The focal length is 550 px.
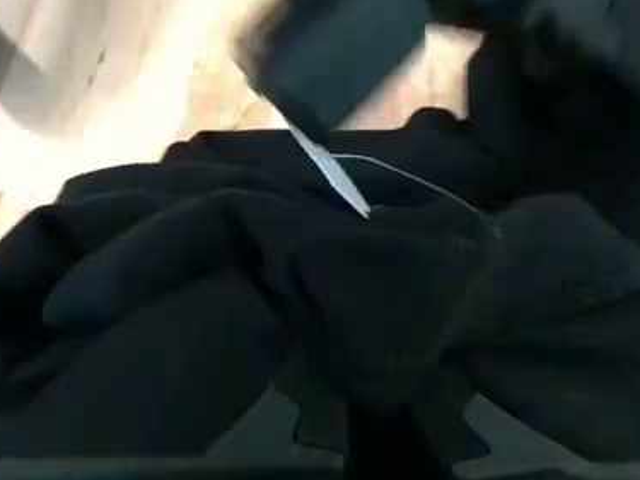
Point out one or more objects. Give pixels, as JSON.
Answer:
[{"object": "black garment", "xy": [396, 340]}]

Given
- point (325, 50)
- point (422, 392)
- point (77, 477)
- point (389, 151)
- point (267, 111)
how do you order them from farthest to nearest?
point (267, 111)
point (389, 151)
point (325, 50)
point (422, 392)
point (77, 477)

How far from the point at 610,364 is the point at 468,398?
59 millimetres

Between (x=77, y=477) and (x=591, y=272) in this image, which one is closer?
(x=77, y=477)

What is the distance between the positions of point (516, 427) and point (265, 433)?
0.030 metres

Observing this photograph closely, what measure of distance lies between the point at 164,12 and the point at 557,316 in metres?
0.267

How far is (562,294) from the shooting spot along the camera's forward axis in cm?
11.2

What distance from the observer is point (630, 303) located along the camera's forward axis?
0.115 m

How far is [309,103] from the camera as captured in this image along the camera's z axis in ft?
0.344

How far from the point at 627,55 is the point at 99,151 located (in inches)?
8.48

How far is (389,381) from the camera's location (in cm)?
7.9

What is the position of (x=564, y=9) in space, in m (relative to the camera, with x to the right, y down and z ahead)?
(0.053, -0.050, 0.121)

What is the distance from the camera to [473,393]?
0.074 m

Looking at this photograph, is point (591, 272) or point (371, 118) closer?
point (591, 272)

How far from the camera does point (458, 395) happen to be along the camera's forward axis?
73 millimetres

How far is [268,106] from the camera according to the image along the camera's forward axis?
27.6 centimetres

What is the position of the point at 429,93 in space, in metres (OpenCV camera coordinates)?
(0.056, -0.075, 0.286)

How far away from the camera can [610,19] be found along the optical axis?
0.454 ft
